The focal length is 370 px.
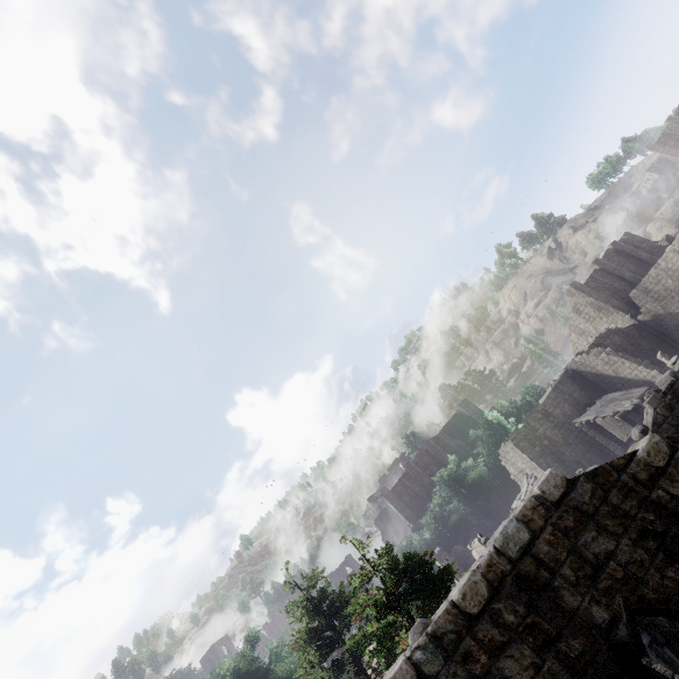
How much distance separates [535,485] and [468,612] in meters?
2.61

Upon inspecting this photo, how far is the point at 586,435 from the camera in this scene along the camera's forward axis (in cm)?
3281

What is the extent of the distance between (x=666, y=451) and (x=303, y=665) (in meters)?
19.6

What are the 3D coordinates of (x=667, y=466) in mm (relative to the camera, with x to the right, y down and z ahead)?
(6014, 2319, 7008)

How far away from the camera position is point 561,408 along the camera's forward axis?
34.3 m

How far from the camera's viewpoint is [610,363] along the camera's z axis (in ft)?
106

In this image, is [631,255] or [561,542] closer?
[561,542]

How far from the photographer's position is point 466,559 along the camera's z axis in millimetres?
36486

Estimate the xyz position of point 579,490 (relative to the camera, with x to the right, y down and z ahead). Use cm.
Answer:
(438, 276, 695)

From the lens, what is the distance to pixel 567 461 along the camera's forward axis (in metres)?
31.6

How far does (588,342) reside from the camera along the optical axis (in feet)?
146

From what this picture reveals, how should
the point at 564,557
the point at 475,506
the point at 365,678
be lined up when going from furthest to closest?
1. the point at 475,506
2. the point at 365,678
3. the point at 564,557

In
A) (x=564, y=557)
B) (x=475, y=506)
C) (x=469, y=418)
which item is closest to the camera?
(x=564, y=557)

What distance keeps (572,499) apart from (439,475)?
41165 millimetres

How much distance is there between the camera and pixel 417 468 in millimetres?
53575

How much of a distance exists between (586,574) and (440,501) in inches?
1588

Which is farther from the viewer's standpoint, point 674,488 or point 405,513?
point 405,513

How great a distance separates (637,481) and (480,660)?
4.15 m

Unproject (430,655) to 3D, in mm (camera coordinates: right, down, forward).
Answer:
(1428, 4957, 5983)

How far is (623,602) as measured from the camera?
604 centimetres

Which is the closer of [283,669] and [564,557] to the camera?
[564,557]

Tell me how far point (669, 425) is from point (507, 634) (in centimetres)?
1154

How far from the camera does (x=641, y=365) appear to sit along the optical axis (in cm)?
3045
